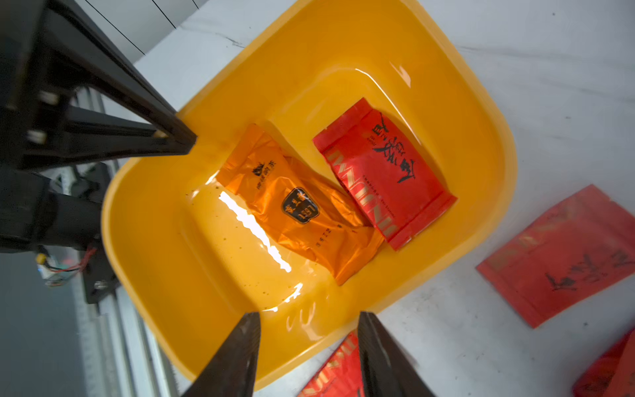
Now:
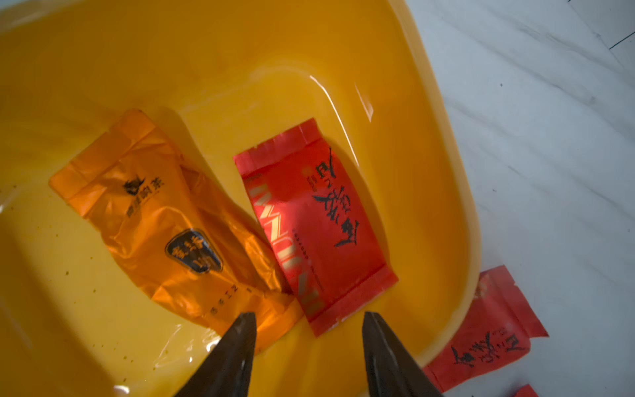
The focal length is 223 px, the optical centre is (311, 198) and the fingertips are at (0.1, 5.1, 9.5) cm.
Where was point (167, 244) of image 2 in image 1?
[282, 203]
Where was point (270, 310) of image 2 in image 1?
[357, 245]
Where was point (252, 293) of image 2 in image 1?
[342, 229]
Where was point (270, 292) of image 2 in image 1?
[355, 227]
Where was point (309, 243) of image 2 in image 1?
[377, 183]
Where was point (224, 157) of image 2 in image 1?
[306, 141]
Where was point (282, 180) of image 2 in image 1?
[349, 145]
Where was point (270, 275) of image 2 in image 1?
[352, 216]
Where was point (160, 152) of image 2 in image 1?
[269, 146]
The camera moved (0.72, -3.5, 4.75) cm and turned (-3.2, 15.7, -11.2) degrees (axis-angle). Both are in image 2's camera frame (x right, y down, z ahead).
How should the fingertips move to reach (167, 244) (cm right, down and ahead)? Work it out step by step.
Same point in image 1: (282, 203)
Lens distortion: small
Without the rotation = (282, 203) rotated by (3.2, -15.7, 11.2) degrees = (217, 178)
Disparity in y = 178 − 244 = -66 px
Pixels from centre = 178 − 198 = -20 px
Depth = (focal length × move down − pixels from centre × move ahead) ÷ disparity = (223 × (-3.5) − (-20) × 4.75) ÷ (-66) = (-780.5 − (-95)) ÷ (-66) = -685.5 ÷ (-66) = 10.4 cm
Right of the camera ≈ -6.8 cm
Down from the camera ≈ 2.0 cm
Offset = (right, down, depth) − fingertips = (-6.8, 2.0, 10.4) − (0.1, 5.1, 9.5) = (-6.9, -3.1, 0.9) cm
If I closed now, would that point be between the fingertips? no
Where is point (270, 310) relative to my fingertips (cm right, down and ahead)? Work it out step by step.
Same point in image 1: (357, 245)
Lens distortion: small
Without the rotation = (357, 245) rotated by (3.2, -15.7, 11.2) degrees = (287, 234)
Disparity in y = 234 − 310 = -76 px
Pixels from centre = 234 − 198 = 36 px
Depth = (focal length × move down − pixels from centre × move ahead) ÷ disparity = (223 × (-3.5) − 36 × 4.75) ÷ (-76) = (-780.5 − 171) ÷ (-76) = -951.5 ÷ (-76) = 12.5 cm
Right of the camera ≈ -2.3 cm
Down from the camera ≈ 5.9 cm
Offset = (right, down, depth) − fingertips = (-2.3, 5.9, 12.5) − (0.1, 5.1, 9.5) = (-2.4, 0.8, 3.0) cm
If I closed now, would that point be between the fingertips? no
